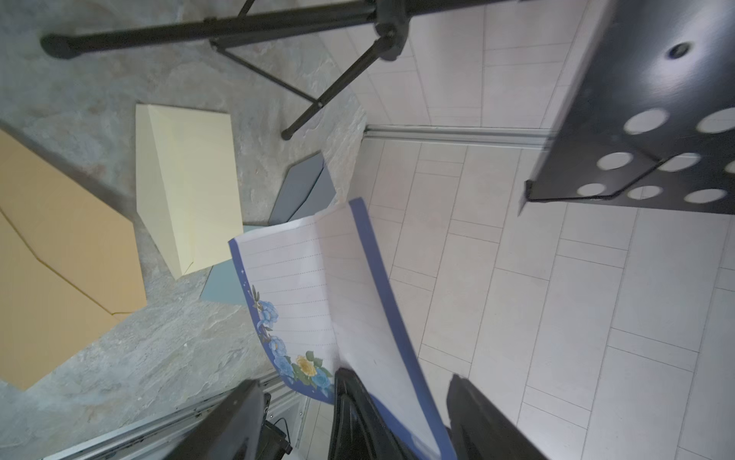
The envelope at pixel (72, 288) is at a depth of 289 mm.
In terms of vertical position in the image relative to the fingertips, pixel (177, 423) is further down.
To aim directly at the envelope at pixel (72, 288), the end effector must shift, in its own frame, down.
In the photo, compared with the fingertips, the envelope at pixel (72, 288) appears higher.
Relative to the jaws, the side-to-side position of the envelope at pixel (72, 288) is 321 mm to the left.
